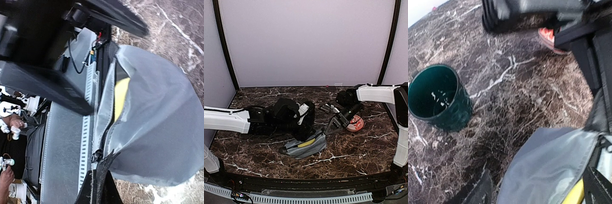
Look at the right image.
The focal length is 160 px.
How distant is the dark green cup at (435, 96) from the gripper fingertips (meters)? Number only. 0.239
